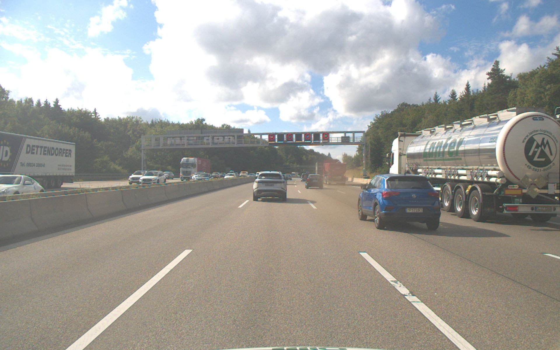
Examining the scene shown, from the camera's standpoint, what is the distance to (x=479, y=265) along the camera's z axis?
8.07m

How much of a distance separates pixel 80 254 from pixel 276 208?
12349mm

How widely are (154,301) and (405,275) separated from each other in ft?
12.4

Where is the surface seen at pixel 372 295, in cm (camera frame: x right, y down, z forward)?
(113, 152, 610)

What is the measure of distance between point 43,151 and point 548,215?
36263 millimetres

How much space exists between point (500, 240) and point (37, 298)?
994 centimetres

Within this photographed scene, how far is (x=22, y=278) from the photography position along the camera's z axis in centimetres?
671

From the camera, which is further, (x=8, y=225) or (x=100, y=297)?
(x=8, y=225)

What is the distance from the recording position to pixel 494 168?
52.3 ft

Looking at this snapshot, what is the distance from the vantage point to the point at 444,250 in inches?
379

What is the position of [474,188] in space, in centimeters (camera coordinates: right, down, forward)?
(668, 55, 1654)

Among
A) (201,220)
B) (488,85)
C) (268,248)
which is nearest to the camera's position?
(268,248)

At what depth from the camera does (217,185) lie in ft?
151

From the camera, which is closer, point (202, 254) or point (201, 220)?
point (202, 254)

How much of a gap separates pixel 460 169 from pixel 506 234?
232 inches

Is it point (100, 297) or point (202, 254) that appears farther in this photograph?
point (202, 254)

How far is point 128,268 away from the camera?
7566mm

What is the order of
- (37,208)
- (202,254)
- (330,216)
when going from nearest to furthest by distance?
(202,254), (37,208), (330,216)

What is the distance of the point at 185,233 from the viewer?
12003mm

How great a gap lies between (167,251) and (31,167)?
3200 centimetres

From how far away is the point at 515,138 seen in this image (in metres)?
14.0

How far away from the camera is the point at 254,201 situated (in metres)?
25.5

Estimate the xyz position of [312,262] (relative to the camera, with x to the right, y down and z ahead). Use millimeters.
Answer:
(497, 1525, 8334)
